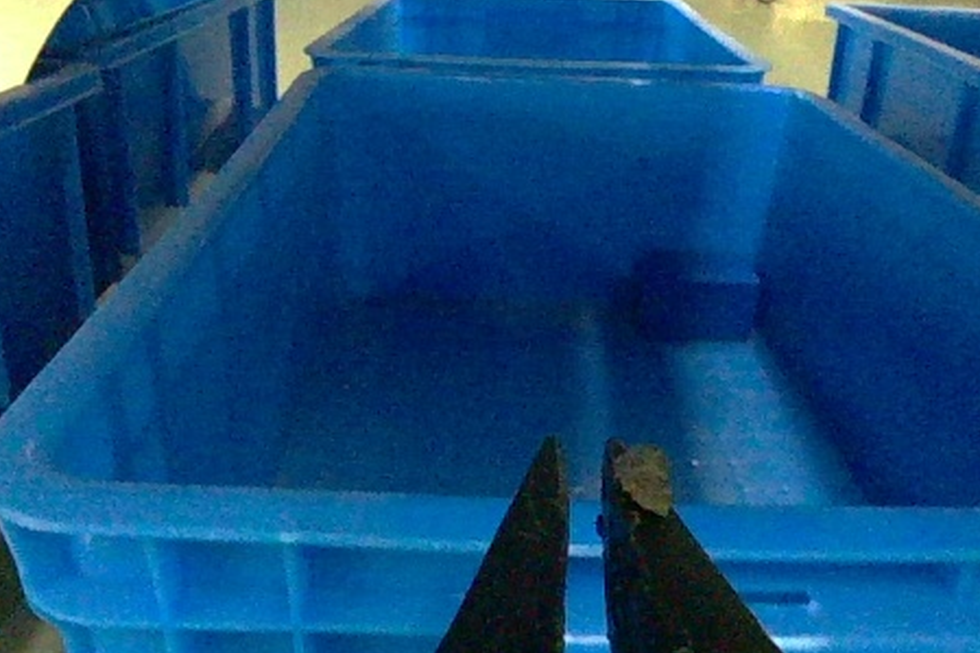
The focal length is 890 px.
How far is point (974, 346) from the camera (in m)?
0.355
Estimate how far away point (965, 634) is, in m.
0.174
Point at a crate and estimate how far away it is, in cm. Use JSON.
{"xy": [494, 33], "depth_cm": 98.3}
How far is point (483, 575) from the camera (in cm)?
7.8
